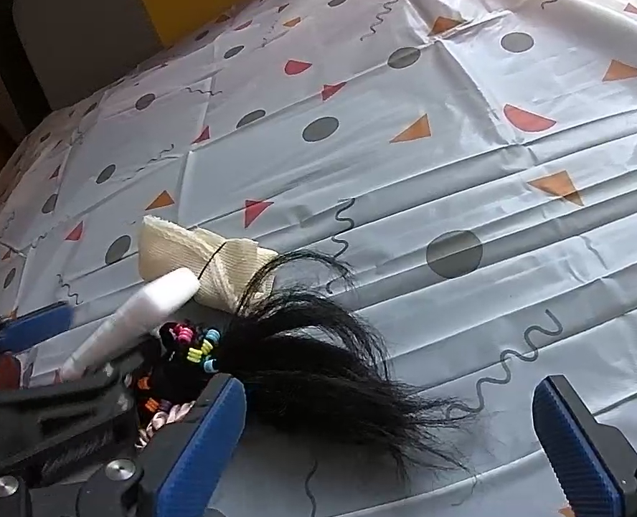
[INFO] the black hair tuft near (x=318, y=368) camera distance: 19 centimeters
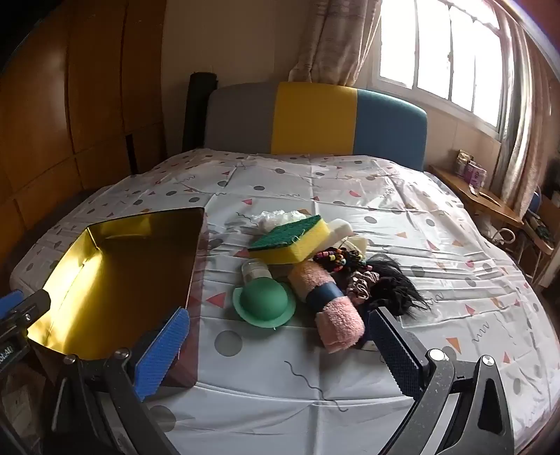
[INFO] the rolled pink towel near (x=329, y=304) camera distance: 23 centimeters
